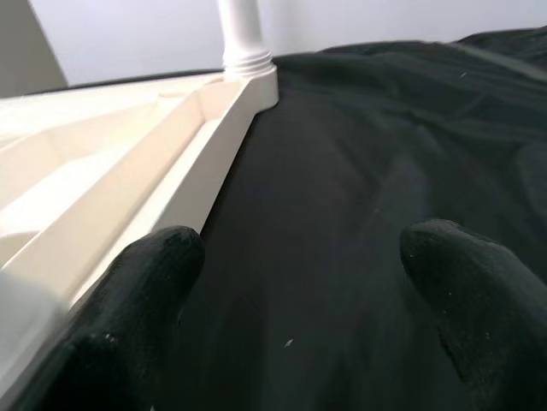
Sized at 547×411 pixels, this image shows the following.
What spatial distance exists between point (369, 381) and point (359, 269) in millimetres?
56

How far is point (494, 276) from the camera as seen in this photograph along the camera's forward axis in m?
0.068

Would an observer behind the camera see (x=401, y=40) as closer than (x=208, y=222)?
No

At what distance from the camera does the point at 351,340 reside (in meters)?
0.134

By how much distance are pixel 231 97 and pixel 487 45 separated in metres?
0.327

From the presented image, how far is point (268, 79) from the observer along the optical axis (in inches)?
13.27

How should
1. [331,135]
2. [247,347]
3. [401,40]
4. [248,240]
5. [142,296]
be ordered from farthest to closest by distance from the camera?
[401,40] → [331,135] → [248,240] → [247,347] → [142,296]

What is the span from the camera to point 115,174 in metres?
0.183

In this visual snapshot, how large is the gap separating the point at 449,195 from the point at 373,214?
48mm

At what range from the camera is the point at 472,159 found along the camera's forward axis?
0.238 m

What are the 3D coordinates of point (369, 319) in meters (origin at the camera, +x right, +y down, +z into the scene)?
(0.039, 0.049, 0.141)

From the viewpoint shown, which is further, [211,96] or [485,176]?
[211,96]

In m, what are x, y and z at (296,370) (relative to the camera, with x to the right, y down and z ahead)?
(0.008, 0.062, 0.127)

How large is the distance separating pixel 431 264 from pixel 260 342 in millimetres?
80

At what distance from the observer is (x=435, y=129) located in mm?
282

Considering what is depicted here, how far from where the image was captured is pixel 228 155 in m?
0.248

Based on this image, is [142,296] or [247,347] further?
[247,347]

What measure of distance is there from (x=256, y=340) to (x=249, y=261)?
0.048 meters

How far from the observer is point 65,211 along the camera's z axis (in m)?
0.145

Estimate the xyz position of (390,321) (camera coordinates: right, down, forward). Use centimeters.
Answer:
(4.7, 4.9, 13.9)

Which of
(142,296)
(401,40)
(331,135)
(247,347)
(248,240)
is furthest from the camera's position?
(401,40)

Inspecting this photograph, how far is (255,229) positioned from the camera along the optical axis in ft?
0.664
